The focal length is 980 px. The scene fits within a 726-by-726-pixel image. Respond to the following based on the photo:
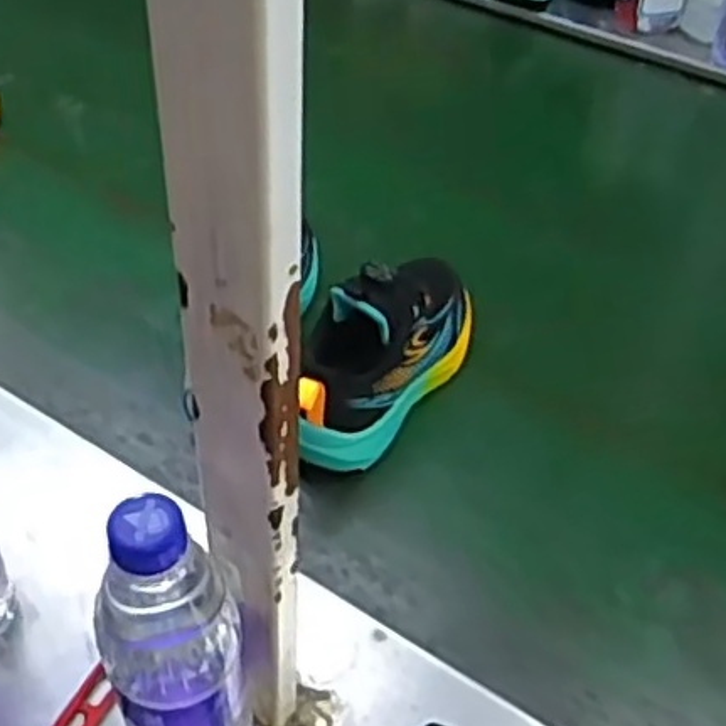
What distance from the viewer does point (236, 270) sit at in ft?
1.028

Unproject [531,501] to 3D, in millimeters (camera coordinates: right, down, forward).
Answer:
(119, 99, 709)

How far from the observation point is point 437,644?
2.030ft

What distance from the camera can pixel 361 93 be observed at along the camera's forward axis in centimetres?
133.9

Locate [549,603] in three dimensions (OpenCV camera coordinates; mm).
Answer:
(123, 159, 657)

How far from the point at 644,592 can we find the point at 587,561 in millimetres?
41

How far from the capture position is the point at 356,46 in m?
1.307

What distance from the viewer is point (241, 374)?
1.140ft

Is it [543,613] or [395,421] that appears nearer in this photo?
[543,613]

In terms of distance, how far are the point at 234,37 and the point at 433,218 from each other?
675 mm

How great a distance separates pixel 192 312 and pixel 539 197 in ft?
2.214

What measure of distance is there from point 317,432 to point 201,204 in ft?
1.250

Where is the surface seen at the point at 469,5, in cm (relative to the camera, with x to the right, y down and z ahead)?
(13.0, -44.3, 122.9)

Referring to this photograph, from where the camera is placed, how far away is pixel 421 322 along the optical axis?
2.393 ft

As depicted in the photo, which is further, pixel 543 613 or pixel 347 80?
pixel 347 80

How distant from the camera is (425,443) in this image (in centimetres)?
74.4

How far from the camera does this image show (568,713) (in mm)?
597

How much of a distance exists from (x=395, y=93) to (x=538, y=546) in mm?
807

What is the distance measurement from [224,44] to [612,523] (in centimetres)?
52.8

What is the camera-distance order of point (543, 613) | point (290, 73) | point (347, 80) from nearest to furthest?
point (290, 73) < point (543, 613) < point (347, 80)

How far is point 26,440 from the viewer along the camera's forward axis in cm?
69.9

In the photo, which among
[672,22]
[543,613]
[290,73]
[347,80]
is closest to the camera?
[290,73]

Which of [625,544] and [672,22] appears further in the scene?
[672,22]
